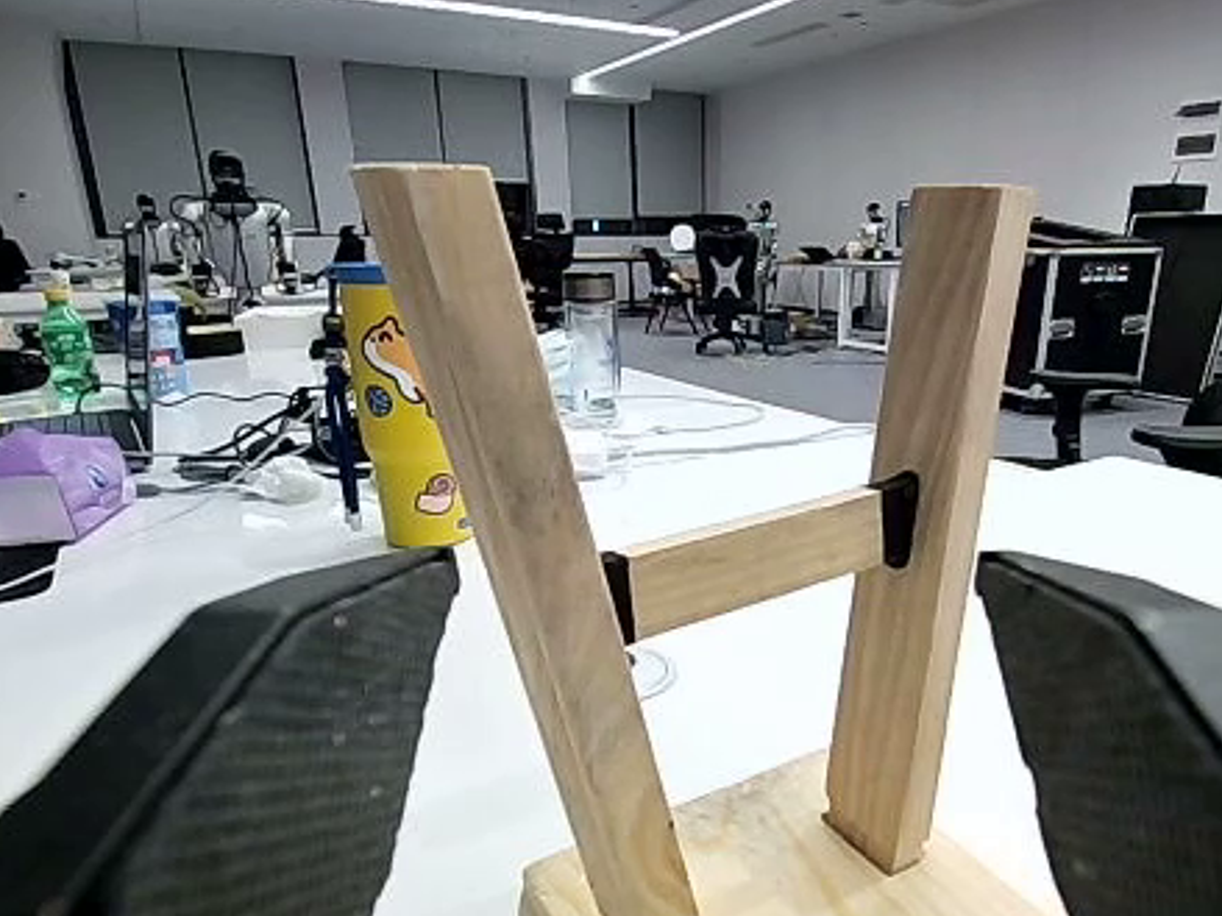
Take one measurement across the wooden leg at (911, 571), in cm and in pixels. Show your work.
Actual size ≈ 21.5 cm
Opposite edges: (865, 856), (975, 191)
Size in the image = sqrt((975 - 865)^2 + (856 - 191)^2) = 674 px
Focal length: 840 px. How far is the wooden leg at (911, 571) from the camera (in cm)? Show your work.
Distance from the camera = focal length * actual size / size in the image = 840 * 21.5 / 674 = 26.8 cm
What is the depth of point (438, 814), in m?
0.337
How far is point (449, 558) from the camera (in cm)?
9.6
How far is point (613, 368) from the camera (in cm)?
104.9
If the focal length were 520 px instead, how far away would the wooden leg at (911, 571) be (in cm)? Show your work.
Distance from the camera = focal length * actual size / size in the image = 520 * 21.5 / 674 = 16.6 cm
